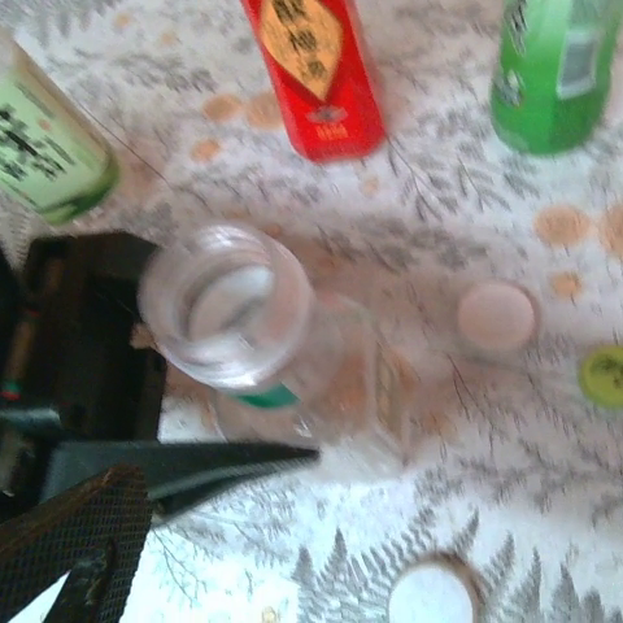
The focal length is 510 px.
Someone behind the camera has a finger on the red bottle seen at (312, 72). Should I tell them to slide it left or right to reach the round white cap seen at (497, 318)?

right

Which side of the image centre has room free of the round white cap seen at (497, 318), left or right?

left

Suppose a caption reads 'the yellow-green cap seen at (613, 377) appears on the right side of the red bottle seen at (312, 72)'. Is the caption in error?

no

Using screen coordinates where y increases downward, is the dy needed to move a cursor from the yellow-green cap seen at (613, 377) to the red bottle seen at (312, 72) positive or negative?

negative

